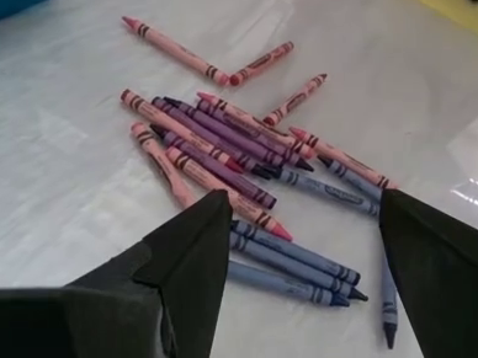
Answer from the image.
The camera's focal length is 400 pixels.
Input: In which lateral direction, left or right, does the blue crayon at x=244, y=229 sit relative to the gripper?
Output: left
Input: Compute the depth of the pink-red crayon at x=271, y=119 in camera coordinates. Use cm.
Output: 29.2 cm
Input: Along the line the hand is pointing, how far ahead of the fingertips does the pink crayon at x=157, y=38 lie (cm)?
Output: 21.3 cm
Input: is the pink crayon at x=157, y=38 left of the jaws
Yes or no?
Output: yes
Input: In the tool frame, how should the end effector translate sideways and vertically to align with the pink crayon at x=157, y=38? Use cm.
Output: left: 9.5 cm / up: 2.6 cm
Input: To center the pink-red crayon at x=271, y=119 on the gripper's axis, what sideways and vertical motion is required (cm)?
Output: left: 0.8 cm / down: 3.0 cm
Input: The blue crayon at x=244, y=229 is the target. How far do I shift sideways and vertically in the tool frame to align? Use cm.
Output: left: 2.4 cm / down: 6.7 cm
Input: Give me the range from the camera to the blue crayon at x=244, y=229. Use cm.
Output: 22.4 cm
